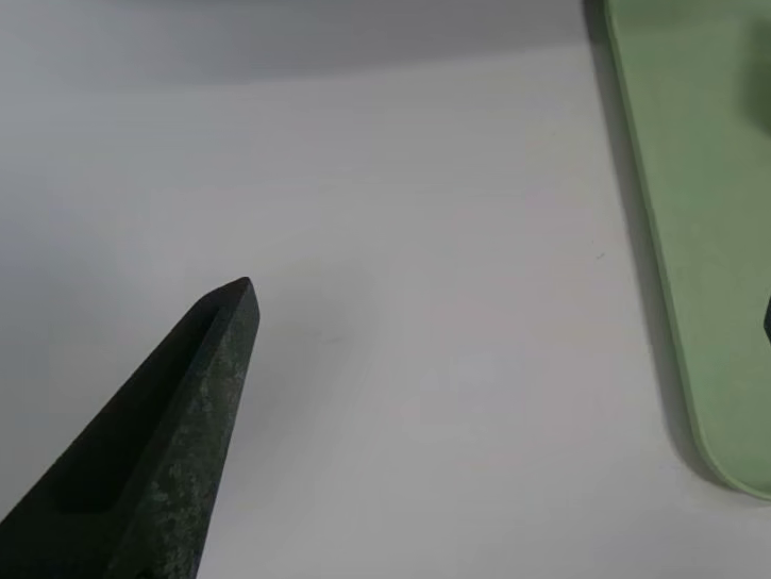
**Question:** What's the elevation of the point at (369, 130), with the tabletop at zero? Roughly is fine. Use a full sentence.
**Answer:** Relative to the tabletop, the height of the point at (369, 130) is 0 millimeters.

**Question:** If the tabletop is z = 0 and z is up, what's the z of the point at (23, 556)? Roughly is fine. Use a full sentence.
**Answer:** The point at (23, 556) is 213 millimeters above the tabletop.

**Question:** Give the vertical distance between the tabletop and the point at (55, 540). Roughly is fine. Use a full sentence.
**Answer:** Relative to the tabletop, the height of the point at (55, 540) is 212 millimeters.

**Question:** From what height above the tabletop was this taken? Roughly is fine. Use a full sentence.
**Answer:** The lens's height over the tabletop is 288 millimeters.

